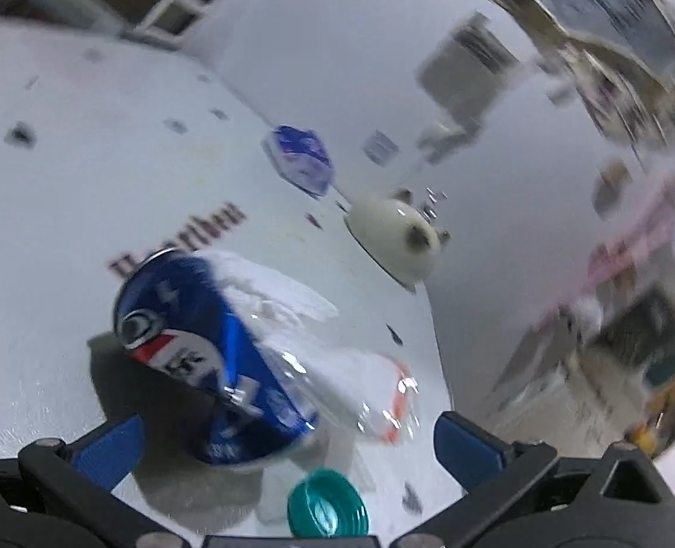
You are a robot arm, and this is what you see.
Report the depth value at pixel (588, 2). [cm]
Approximately 70.8 cm.

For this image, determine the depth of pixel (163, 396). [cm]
I'd say 20.5 cm.

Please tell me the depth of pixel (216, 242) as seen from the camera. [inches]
About 14.3 in.

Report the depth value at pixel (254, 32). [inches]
Looks like 32.5 in.

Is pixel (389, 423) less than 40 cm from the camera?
yes

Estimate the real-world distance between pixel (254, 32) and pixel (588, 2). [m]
Roughly 0.727 m.

